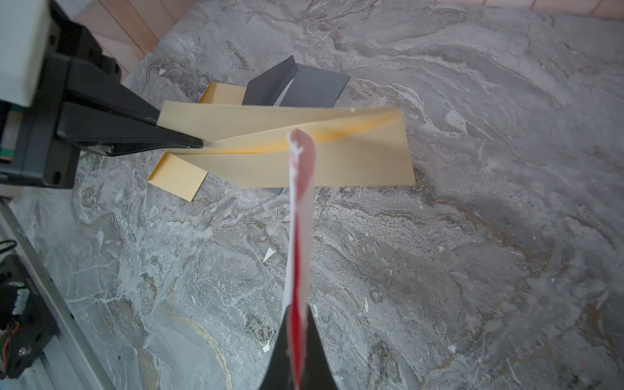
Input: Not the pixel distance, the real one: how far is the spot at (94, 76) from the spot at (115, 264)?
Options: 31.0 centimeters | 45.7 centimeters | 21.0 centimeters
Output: 31.0 centimeters
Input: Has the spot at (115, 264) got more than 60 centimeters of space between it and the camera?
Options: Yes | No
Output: No
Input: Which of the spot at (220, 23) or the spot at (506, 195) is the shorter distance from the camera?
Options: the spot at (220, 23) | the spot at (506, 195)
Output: the spot at (506, 195)
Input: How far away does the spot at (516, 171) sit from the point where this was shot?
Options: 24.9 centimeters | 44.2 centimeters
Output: 24.9 centimeters
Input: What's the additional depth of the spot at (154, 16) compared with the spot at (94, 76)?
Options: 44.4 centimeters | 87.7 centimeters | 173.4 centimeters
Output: 44.4 centimeters
